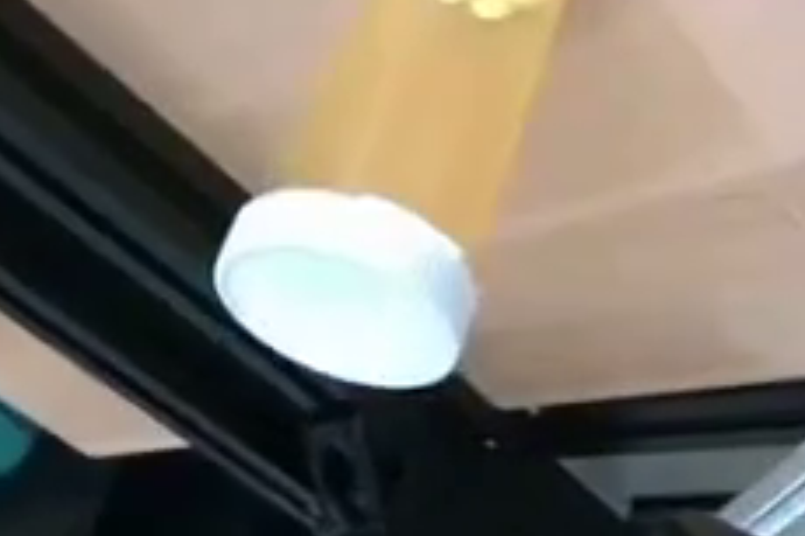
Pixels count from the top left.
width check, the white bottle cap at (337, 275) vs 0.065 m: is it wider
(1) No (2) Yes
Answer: (1) No
